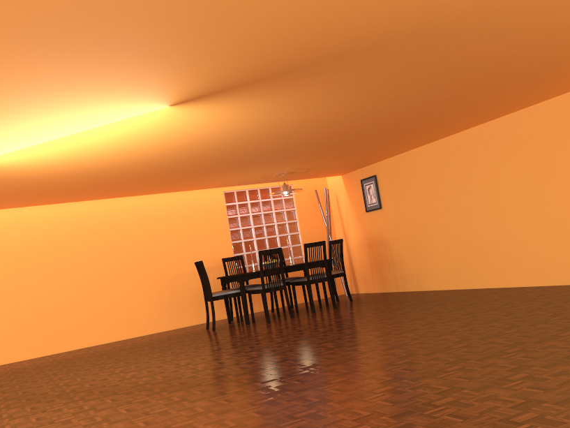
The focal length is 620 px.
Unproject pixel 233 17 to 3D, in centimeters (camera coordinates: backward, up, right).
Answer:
(-265, 83, -22)

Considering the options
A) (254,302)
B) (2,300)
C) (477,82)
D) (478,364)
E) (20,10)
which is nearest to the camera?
(20,10)

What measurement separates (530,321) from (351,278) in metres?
5.01

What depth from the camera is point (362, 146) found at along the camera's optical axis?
659cm

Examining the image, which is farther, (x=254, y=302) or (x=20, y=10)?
(x=254, y=302)

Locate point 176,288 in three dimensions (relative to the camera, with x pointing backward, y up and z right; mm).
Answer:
(-8080, -964, -1407)

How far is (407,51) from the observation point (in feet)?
11.5

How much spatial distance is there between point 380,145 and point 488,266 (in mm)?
1736

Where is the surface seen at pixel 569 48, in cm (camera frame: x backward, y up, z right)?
(-399, 107, 185)

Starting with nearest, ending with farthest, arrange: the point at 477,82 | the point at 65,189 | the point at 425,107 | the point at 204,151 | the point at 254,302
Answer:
1. the point at 477,82
2. the point at 425,107
3. the point at 204,151
4. the point at 65,189
5. the point at 254,302

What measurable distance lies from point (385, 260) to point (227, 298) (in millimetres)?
2320

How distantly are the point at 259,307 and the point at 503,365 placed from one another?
19.1 ft

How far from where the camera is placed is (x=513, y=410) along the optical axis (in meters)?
2.20

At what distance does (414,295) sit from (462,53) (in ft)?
13.0

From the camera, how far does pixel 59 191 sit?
637cm

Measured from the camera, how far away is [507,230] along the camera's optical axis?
20.5 ft

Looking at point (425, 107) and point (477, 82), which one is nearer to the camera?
point (477, 82)

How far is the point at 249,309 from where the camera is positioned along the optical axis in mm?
8479

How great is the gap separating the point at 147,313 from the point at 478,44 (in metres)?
5.62

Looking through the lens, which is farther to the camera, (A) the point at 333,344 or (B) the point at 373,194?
(B) the point at 373,194

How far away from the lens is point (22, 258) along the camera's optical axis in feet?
24.0

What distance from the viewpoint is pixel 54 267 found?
7470mm

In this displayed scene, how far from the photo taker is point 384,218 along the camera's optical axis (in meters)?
8.12
